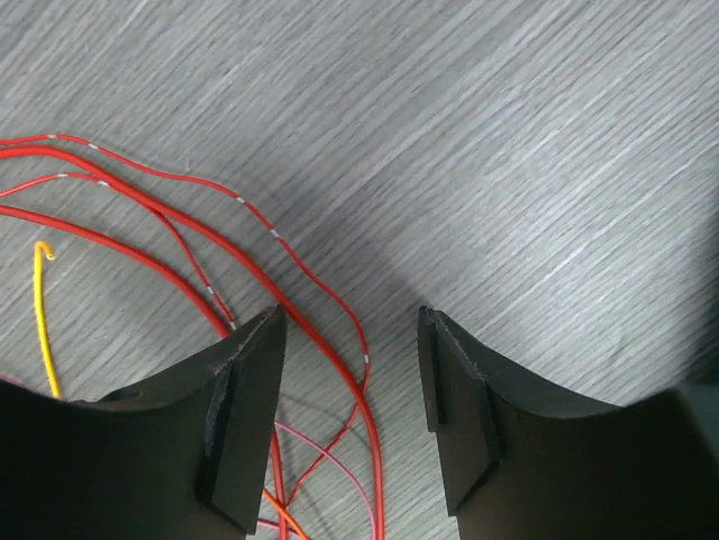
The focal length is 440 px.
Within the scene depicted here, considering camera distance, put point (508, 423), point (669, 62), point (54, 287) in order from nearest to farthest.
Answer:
point (508, 423) → point (669, 62) → point (54, 287)

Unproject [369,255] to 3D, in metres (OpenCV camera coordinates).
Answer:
(0.003, -0.005, 0.150)

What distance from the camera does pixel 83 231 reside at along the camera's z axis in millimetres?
150

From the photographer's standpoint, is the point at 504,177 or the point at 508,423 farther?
the point at 504,177

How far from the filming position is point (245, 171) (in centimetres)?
14.8

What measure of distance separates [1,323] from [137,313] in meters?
0.052

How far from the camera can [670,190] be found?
0.142 meters

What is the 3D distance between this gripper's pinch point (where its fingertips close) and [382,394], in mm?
29

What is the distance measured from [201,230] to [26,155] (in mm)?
67

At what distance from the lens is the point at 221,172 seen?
14.8 cm

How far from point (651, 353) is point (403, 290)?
0.289 feet

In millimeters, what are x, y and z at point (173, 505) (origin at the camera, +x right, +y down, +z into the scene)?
(-29, 37, 68)

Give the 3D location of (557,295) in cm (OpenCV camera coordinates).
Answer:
(6.7, 0.9, 14.9)

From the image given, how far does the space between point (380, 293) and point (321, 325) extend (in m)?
0.024

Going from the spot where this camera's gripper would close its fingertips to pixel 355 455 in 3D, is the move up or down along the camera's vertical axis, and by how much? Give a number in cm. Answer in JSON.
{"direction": "down", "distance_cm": 5.0}

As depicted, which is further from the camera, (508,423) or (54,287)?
(54,287)

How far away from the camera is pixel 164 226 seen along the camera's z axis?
152 mm

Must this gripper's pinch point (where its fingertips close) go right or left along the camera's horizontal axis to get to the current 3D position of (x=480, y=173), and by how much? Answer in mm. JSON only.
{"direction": "right", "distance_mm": 42}

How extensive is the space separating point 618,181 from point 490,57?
5.8 cm

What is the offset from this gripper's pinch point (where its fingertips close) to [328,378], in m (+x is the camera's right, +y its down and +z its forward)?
(-0.009, 0.021, 0.008)

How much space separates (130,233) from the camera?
0.153 metres

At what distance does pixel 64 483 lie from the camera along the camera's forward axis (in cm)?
4.6

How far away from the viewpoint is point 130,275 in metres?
0.155

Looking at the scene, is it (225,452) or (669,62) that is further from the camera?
(669,62)

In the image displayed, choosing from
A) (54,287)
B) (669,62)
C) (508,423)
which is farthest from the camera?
(54,287)

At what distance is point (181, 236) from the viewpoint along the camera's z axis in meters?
0.152

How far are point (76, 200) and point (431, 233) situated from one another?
0.124m
